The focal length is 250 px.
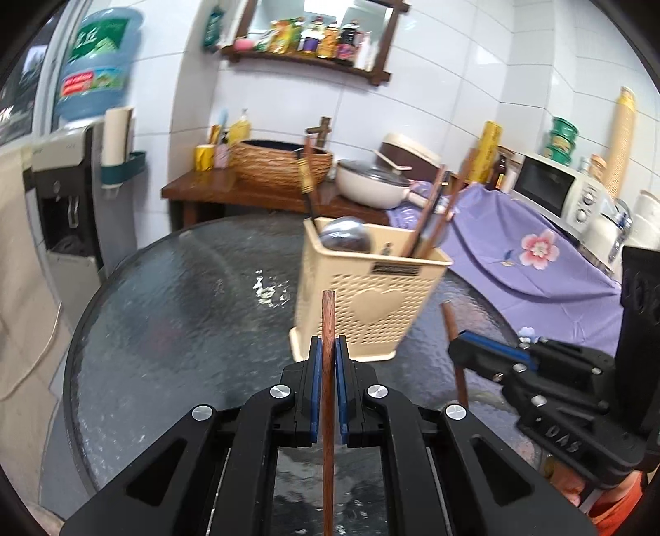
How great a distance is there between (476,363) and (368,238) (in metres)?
0.132

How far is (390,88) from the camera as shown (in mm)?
942

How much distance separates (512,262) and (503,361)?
82.7 cm

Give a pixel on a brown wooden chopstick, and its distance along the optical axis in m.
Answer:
(328, 318), 0.125 m

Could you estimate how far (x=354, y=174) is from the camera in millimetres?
785

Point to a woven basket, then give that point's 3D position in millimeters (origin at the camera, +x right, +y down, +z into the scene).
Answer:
[281, 165], at (-152, -349, 728)

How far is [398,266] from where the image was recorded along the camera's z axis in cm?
22.2

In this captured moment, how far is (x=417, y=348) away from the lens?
0.351m

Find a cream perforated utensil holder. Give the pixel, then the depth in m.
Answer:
(371, 301), 0.242 m

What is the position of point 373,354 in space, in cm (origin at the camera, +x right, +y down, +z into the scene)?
(5.6, 9.9, 31.1)

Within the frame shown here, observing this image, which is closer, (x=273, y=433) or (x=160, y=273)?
(x=273, y=433)

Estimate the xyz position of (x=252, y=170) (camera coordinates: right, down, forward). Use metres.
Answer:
(-0.253, -0.348, 0.750)

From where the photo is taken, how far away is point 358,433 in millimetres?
64

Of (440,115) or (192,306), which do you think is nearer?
(192,306)

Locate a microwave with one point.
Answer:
(557,190)

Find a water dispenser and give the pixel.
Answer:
(66, 198)

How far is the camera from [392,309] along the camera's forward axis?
0.849 ft

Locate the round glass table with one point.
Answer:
(173, 297)

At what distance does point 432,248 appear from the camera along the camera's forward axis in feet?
0.856

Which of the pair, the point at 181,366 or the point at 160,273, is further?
the point at 160,273

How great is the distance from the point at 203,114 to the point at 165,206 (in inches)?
17.79

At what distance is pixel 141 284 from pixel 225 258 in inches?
6.33

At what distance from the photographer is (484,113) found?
1009 millimetres
